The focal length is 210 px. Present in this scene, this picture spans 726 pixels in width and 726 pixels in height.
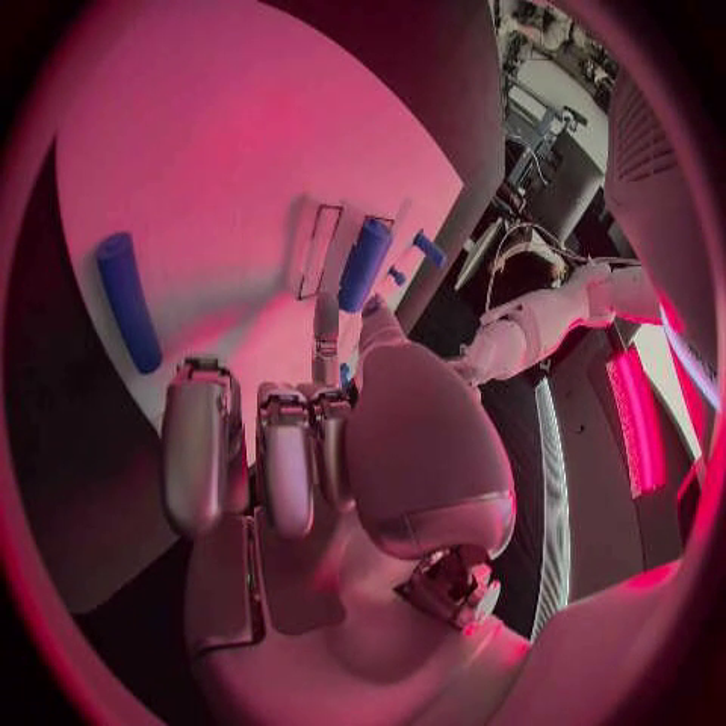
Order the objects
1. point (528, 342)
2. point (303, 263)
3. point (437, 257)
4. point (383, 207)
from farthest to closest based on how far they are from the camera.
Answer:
point (528, 342)
point (437, 257)
point (383, 207)
point (303, 263)

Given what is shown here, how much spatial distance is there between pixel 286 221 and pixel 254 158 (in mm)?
36

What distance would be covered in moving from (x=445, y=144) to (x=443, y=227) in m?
0.17

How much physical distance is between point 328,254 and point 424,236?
0.499ft

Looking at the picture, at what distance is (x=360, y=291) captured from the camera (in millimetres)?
155

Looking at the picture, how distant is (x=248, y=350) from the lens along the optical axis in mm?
138

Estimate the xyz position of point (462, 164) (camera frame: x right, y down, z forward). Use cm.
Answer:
(14.0, -21.4, 20.4)

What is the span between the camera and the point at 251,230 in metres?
0.09

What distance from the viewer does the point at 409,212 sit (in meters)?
0.19

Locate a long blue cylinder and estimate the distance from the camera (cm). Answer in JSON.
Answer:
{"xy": [365, 260], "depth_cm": 13.8}

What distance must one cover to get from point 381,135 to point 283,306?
0.387ft

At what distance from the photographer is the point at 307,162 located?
0.276 ft

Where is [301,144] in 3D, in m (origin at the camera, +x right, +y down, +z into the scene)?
(-0.028, -0.085, 0.075)

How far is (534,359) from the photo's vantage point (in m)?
0.30

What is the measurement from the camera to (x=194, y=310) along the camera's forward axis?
0.09 m

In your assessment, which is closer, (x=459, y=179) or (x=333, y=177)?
(x=333, y=177)

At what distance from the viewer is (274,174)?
0.251ft

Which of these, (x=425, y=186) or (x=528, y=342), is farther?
(x=528, y=342)
